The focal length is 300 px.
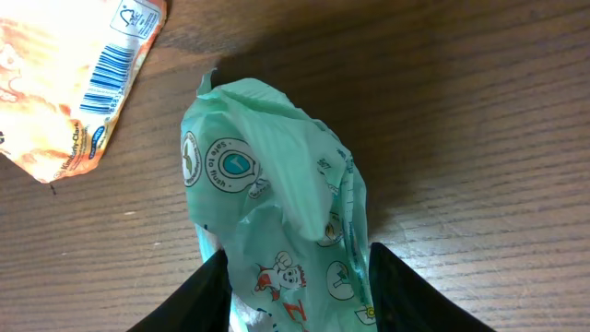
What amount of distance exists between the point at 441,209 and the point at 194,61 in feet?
0.34

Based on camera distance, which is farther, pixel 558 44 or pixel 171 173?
pixel 171 173

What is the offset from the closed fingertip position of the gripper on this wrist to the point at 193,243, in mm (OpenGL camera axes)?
(-42, 2, -31)

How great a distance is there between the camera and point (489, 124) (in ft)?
0.32

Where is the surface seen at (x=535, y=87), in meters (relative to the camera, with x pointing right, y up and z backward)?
(0.077, 0.025, -0.094)

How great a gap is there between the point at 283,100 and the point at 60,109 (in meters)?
0.07

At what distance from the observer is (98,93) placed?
97 mm

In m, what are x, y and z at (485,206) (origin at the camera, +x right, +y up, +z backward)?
(0.067, -0.014, -0.104)

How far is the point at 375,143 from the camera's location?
0.346ft

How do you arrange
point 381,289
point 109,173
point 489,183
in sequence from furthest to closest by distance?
point 109,173 → point 489,183 → point 381,289

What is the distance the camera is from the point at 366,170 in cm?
10.8

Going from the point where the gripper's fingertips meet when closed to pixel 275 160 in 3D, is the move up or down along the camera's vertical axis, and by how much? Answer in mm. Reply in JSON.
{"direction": "up", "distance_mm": 36}

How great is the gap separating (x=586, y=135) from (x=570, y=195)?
0.066ft

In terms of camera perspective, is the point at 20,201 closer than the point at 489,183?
No

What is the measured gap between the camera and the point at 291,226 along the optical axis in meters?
0.09

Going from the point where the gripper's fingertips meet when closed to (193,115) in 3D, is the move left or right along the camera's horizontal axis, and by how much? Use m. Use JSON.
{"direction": "left", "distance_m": 0.029}

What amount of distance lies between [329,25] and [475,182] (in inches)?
2.88

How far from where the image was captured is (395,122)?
0.338 feet

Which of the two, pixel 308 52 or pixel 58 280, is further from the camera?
pixel 58 280

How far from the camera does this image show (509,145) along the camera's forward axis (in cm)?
9.8

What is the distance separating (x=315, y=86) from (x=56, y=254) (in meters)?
0.14

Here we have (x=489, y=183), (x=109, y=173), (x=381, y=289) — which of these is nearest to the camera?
(x=381, y=289)

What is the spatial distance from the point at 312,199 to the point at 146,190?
0.08 m

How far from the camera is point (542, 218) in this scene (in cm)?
10.1

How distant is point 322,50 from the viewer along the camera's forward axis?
102mm

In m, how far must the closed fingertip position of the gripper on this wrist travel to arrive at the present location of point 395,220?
0.04

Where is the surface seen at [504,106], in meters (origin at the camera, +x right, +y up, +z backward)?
(0.069, 0.019, -0.096)
